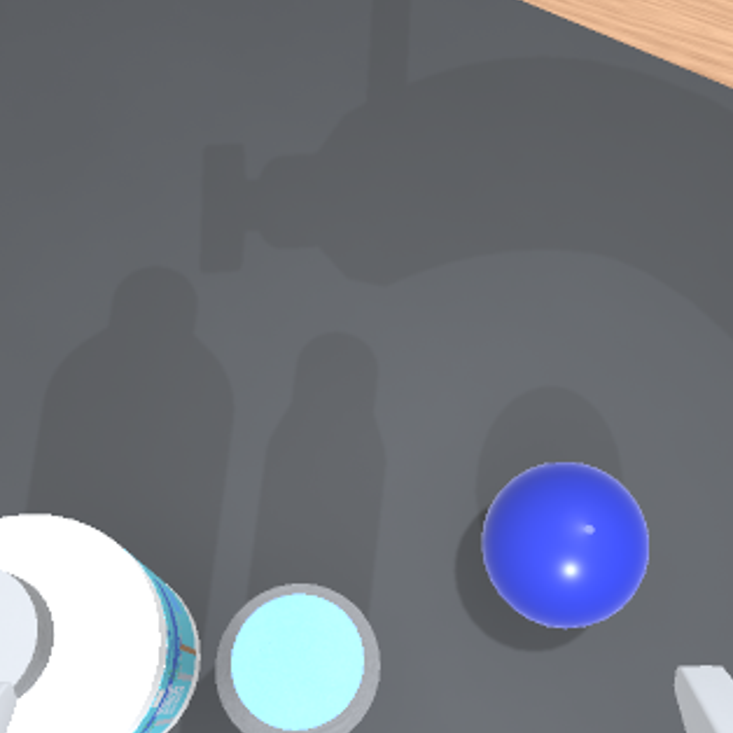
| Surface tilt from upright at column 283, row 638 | 90° |
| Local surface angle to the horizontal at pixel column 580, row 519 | 9° |
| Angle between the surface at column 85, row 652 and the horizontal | 53° |
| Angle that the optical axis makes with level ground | 69° |
